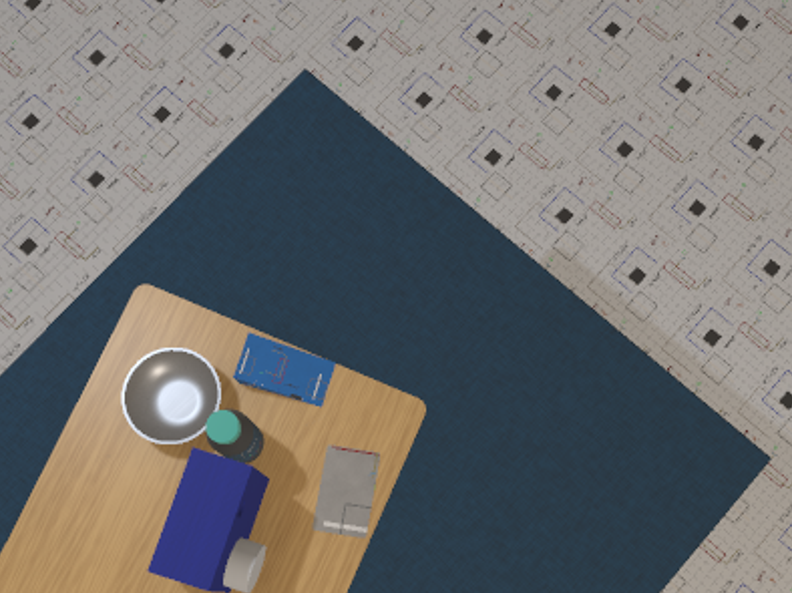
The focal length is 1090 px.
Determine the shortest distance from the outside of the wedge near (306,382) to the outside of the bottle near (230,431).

3.5 cm

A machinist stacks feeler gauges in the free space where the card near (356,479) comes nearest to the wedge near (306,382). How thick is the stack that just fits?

4.0 cm

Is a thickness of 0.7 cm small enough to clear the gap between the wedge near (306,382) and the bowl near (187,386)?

Yes

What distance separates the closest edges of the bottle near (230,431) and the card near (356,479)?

6.3 cm

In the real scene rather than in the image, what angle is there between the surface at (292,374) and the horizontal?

18°

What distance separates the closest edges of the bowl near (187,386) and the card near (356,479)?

11.3 cm

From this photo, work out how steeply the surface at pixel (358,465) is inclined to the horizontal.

0°

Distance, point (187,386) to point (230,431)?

13.1 cm

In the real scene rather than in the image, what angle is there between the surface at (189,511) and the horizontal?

0°

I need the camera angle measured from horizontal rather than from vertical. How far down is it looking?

74°

